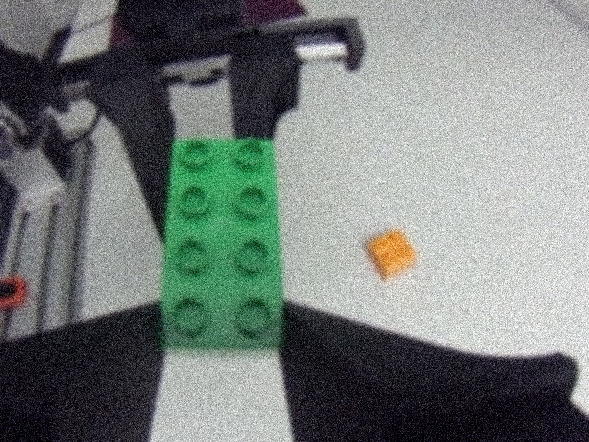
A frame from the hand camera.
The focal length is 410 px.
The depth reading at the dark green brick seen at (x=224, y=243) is 11.1 cm.
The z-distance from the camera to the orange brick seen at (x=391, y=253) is 33.4 cm.
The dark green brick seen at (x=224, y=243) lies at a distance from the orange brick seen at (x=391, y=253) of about 24.5 cm.
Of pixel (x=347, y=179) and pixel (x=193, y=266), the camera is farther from pixel (x=347, y=179).
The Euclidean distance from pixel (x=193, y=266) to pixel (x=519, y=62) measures 60.4 cm.
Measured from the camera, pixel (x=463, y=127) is 44.1 cm away.
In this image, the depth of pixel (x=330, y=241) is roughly 37.0 cm.
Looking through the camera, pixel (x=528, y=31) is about 56.8 cm away.
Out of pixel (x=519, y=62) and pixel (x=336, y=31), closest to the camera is pixel (x=336, y=31).
